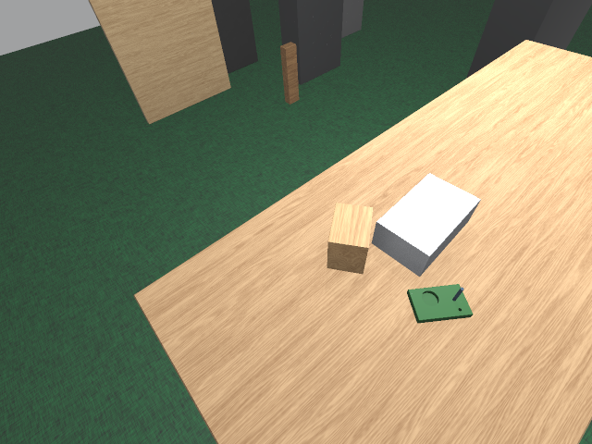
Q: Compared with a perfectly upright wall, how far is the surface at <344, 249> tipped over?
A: 1 deg
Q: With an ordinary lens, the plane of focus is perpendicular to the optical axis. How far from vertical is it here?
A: 51 deg
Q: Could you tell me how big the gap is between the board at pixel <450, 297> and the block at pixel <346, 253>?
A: 72 mm
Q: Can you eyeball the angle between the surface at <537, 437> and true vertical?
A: 90 deg
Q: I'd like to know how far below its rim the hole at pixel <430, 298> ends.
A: 7 mm
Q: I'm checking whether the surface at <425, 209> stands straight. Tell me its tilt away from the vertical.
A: 90 deg
